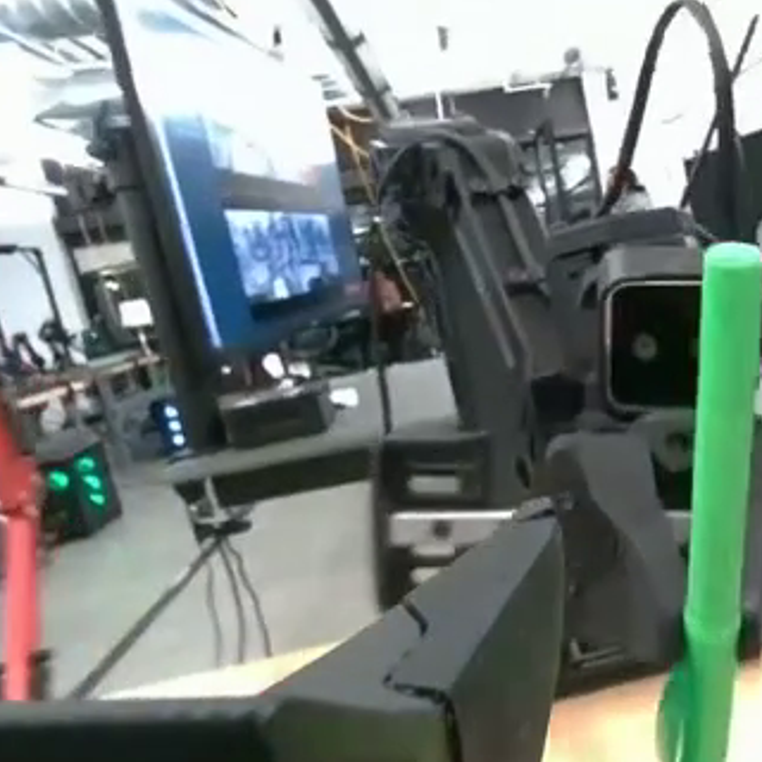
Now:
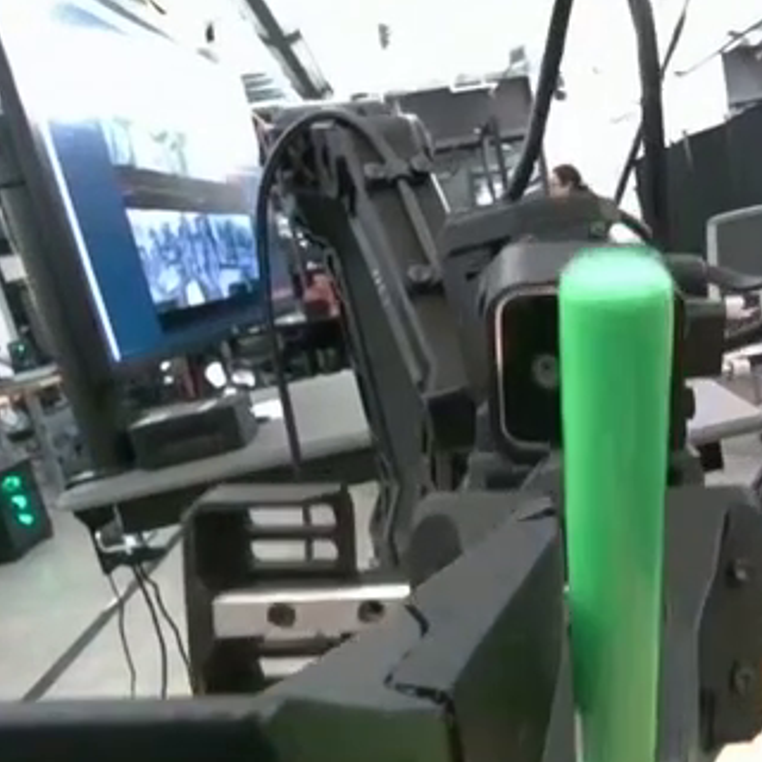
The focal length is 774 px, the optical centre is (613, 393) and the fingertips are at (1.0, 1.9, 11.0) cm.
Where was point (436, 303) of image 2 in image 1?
[533, 300]
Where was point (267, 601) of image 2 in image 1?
[432, 517]
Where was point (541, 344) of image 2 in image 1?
[641, 325]
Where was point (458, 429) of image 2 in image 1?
[554, 408]
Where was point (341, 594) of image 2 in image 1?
[484, 514]
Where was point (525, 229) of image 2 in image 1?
[616, 238]
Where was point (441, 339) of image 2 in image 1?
[537, 330]
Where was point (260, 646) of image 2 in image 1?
[415, 557]
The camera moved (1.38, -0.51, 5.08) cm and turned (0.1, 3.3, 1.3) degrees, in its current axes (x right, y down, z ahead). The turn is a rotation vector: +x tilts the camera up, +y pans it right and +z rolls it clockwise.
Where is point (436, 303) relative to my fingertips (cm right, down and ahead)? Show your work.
Same point in image 1: (533, 300)
Lens distortion: small
Without the rotation = (533, 300) rotated by (-0.1, -3.3, -1.3) degrees = (486, 303)
Parallax in x = 486 − 436 = 50 px
Pixels from centre = 486 − 613 = -127 px
Depth = (focal length × move right − pixels from centre × move ahead) ÷ parallax = (774 × 1.38 − (-127) × 5.08) ÷ 50 = (1068.12 − (-645.16)) ÷ 50 = 1713.28 ÷ 50 = 34.3 cm
Right of the camera = (x − centre x) × depth ÷ focal length = (436 − 613) × 34.3 ÷ 774 = -7.8 cm
Down from the camera = (y − centre y) × depth ÷ focal length = (303 − 393) × 34.3 ÷ 774 = -4.0 cm
From the fingertips = (right, down, depth) − fingertips = (-7.8, -4.0, 34.3) − (1.0, 1.9, 11.0) = (-8.8, -5.9, 23.3) cm
Between the fingers? no
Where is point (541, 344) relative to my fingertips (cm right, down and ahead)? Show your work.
Same point in image 1: (641, 325)
Lens distortion: small
Without the rotation = (641, 325) rotated by (-0.1, -3.3, -1.3) degrees = (595, 326)
Parallax in x = 595 − 541 = 54 px
Pixels from centre = 595 − 613 = -18 px
Depth = (focal length × move right − pixels from centre × move ahead) ÷ parallax = (774 × 1.38 − (-18) × 5.08) ÷ 54 = (1068.12 − (-91.44)) ÷ 54 = 1159.56 ÷ 54 = 21.5 cm
Right of the camera = (x − centre x) × depth ÷ focal length = (541 − 613) × 21.5 ÷ 774 = -2.0 cm
Down from the camera = (y − centre y) × depth ÷ focal length = (344 − 393) × 21.5 ÷ 774 = -1.4 cm
From the fingertips = (right, down, depth) − fingertips = (-2.0, -1.4, 21.5) − (1.0, 1.9, 11.0) = (-3.0, -3.3, 10.5) cm
Between the fingers? no
